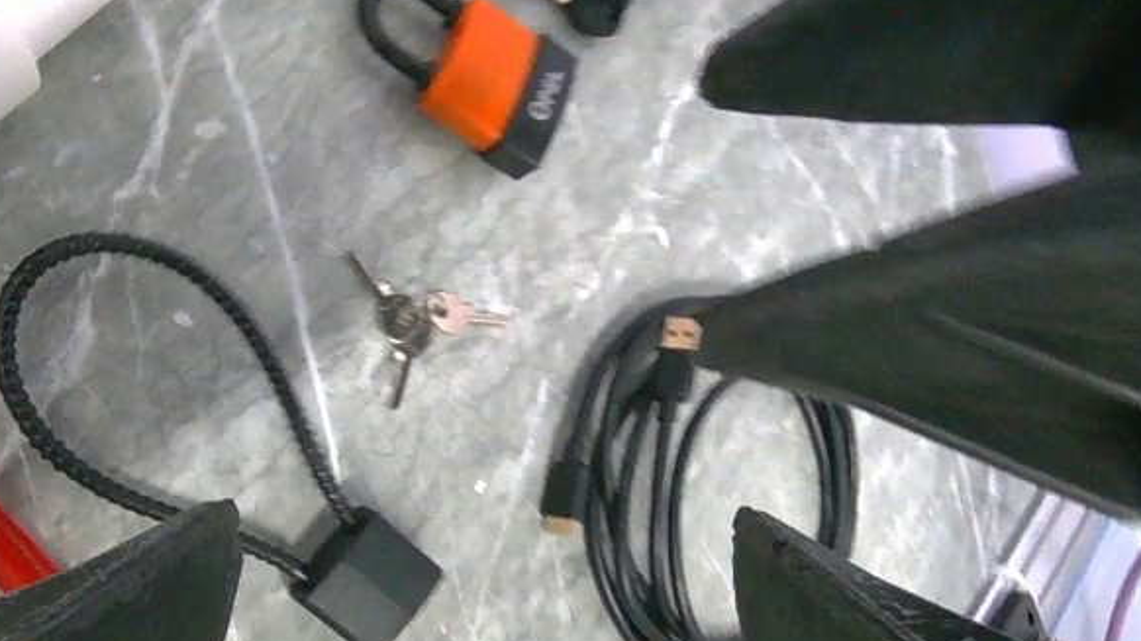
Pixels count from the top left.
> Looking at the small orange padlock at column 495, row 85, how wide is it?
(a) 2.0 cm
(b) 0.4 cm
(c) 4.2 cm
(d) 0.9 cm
c
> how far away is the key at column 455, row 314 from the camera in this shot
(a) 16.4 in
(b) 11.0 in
b
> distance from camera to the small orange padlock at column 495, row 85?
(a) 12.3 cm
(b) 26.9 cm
b
